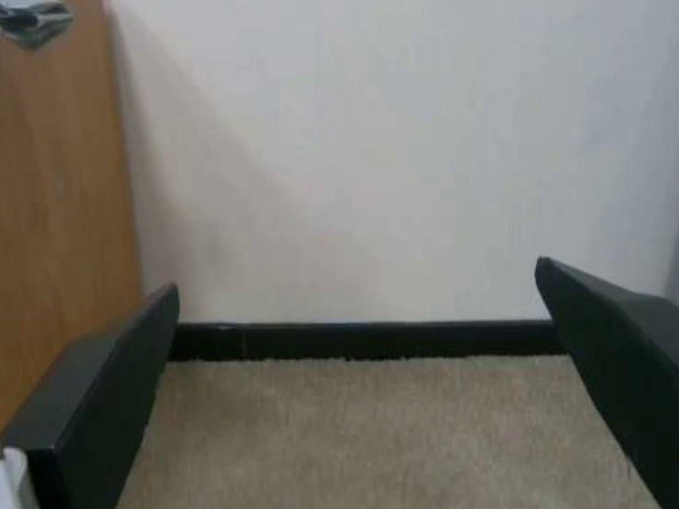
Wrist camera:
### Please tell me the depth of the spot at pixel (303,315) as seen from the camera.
From where the picture was taken, the spot at pixel (303,315) is about 70.7 cm away.

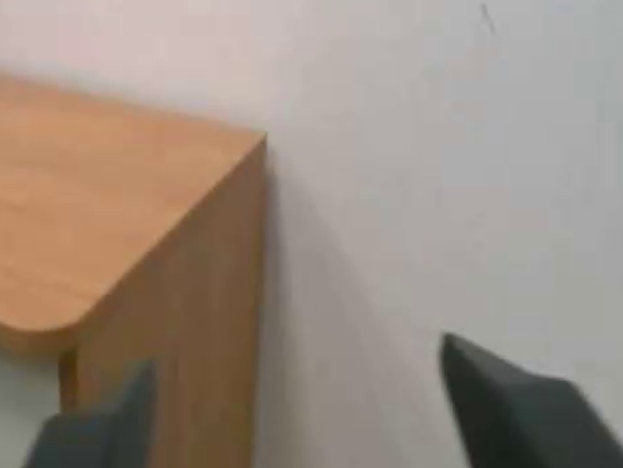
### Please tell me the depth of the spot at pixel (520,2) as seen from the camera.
From where the picture was taken, the spot at pixel (520,2) is about 54.9 cm away.

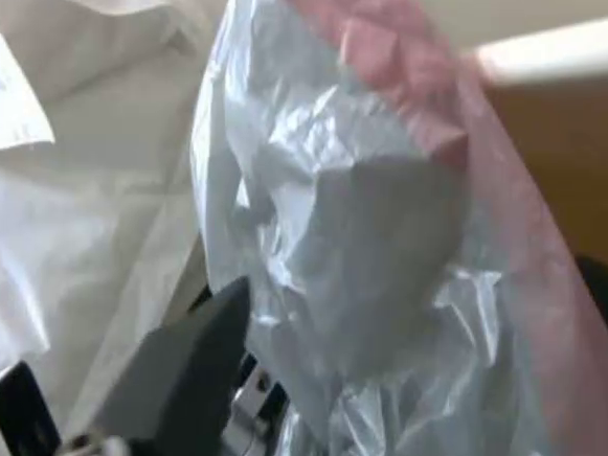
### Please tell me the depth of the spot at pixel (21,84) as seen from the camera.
From where the picture was taken, the spot at pixel (21,84) is about 35.7 cm away.

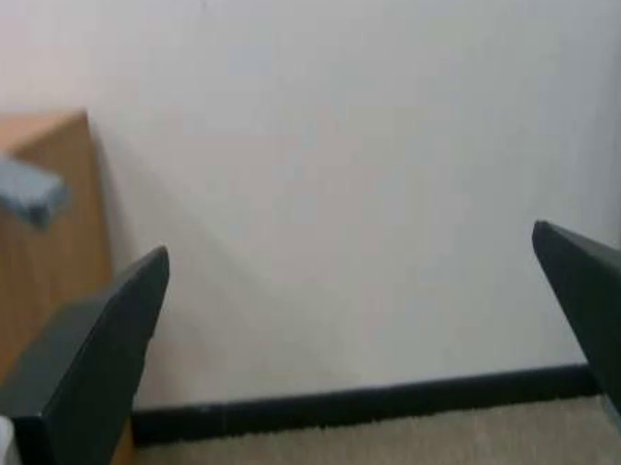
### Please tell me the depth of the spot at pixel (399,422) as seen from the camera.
From where the picture was taken, the spot at pixel (399,422) is about 79.4 cm away.

